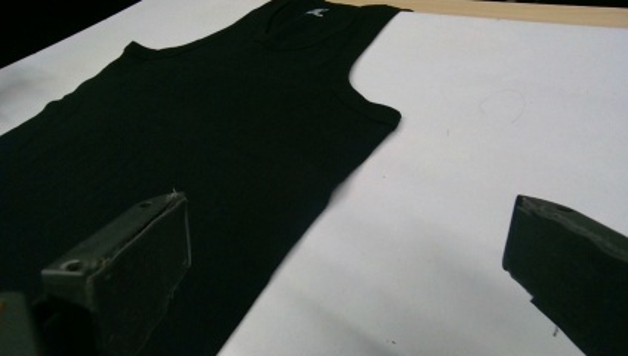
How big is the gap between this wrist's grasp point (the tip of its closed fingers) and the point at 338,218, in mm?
84

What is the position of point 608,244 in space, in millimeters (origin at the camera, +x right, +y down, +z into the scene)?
(60, 13, 65)

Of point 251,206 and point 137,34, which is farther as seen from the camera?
point 137,34

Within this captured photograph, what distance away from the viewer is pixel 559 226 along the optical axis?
7.4 cm

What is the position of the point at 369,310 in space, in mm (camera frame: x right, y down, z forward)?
(27, 64, 155)

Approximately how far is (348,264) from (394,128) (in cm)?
11.4

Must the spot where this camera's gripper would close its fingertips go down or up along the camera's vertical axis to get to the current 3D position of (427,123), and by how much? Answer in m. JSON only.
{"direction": "up", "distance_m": 0.047}

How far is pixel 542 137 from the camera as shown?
0.209m

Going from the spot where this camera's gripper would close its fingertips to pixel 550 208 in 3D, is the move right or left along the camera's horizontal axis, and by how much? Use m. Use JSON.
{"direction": "right", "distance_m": 0.051}

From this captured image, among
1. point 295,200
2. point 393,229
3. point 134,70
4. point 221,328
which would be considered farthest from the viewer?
point 134,70

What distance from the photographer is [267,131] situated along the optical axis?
0.855 feet

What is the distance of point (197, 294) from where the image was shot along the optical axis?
173 millimetres

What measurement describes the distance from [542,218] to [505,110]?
18.5 cm

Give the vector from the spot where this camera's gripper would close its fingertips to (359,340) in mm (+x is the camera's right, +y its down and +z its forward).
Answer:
(12, 68, 34)

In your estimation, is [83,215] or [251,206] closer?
[251,206]

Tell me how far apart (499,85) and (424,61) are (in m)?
0.071

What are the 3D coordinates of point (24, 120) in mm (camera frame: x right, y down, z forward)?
(-321, -63, 355)

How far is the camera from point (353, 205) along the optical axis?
19.9 cm

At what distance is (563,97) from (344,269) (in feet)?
0.673

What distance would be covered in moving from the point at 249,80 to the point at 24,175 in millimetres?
217

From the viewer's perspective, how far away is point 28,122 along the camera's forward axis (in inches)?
13.67

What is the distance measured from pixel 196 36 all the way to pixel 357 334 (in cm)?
42.9

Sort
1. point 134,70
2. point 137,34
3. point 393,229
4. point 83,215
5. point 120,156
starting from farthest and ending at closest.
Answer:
point 137,34
point 134,70
point 120,156
point 83,215
point 393,229

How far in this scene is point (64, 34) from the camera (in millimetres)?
573

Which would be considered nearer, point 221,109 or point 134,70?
point 221,109

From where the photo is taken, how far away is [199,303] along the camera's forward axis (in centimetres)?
16.9

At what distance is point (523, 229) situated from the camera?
85mm
